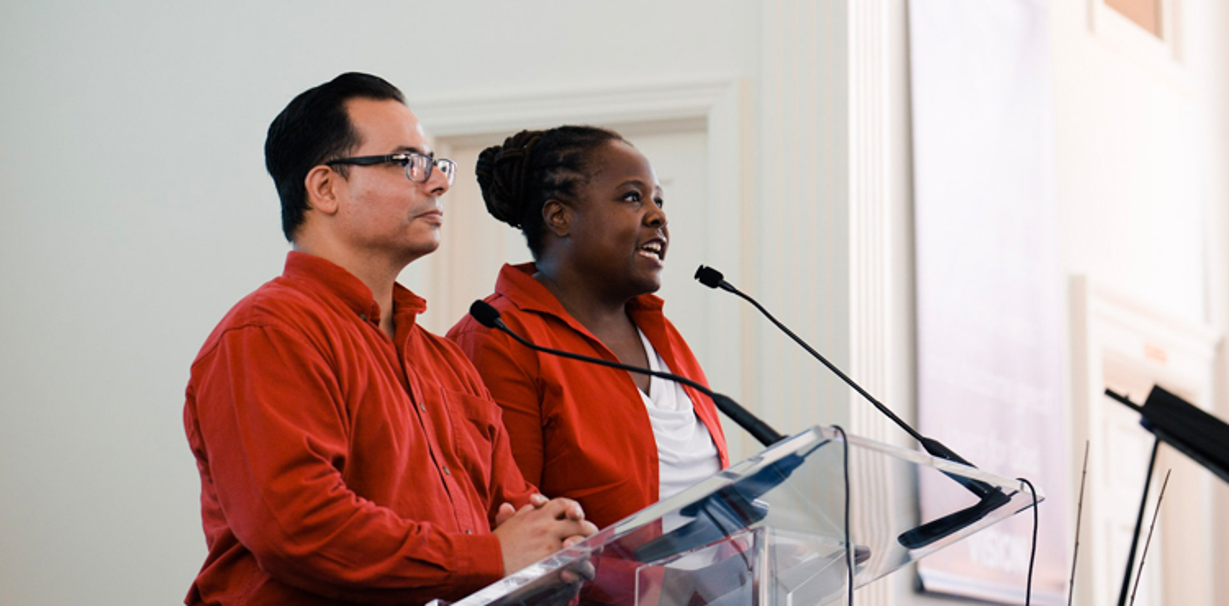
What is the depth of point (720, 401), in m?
3.91
